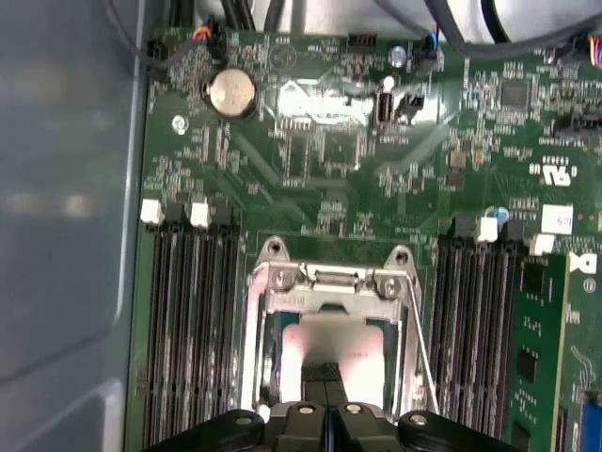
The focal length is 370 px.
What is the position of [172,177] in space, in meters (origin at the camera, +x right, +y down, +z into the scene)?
(-0.057, -0.024, 0.168)

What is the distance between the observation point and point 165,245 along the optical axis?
16.5 cm

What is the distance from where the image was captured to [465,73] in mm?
162

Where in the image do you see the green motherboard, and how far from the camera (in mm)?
(311, 179), 165 mm

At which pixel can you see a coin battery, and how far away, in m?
(231, 92), 0.161 m

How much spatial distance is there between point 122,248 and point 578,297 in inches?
7.83

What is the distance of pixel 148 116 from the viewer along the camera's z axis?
0.554 ft

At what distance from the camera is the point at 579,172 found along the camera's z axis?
0.526ft

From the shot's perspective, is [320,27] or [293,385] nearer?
[293,385]

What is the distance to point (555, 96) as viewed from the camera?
0.527ft

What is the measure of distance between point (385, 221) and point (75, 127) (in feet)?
0.407

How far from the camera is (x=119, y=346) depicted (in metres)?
0.163

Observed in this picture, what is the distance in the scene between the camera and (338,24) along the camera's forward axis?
0.177 metres

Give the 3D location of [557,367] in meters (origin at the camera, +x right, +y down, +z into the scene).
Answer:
(0.091, 0.048, 0.130)

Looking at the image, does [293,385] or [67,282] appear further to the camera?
[293,385]

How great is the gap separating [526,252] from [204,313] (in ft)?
0.454

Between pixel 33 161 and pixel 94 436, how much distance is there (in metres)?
0.116

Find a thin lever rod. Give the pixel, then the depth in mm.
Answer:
[420,343], 161 mm

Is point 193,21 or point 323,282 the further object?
point 193,21

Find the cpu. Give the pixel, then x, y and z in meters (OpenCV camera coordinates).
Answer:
[324,337], at (0.011, 0.045, 0.156)

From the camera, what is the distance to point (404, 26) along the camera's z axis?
17.5 cm
